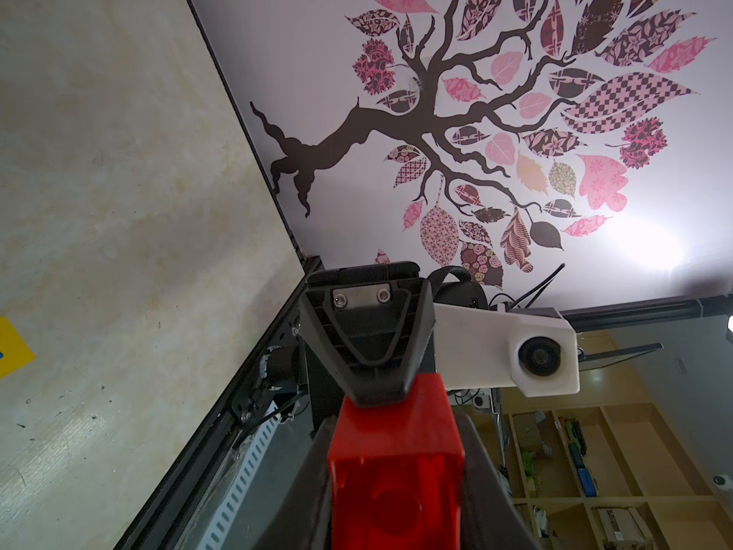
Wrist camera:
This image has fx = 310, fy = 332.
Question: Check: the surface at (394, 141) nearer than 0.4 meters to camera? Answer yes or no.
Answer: No.

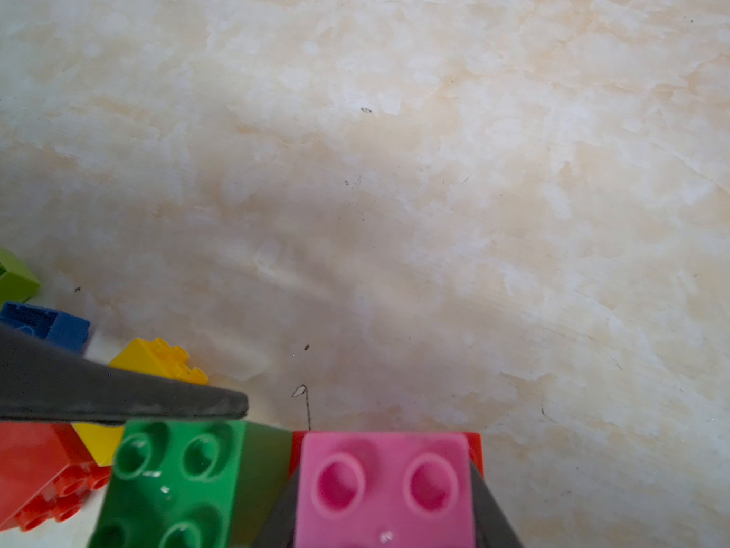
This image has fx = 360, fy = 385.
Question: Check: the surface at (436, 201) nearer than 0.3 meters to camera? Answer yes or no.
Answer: Yes.

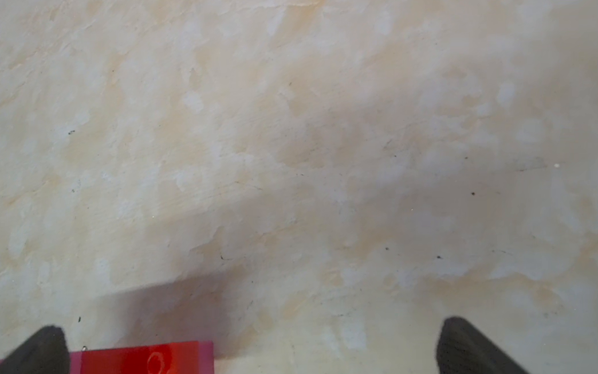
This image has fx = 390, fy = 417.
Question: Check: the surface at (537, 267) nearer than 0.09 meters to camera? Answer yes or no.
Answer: No.

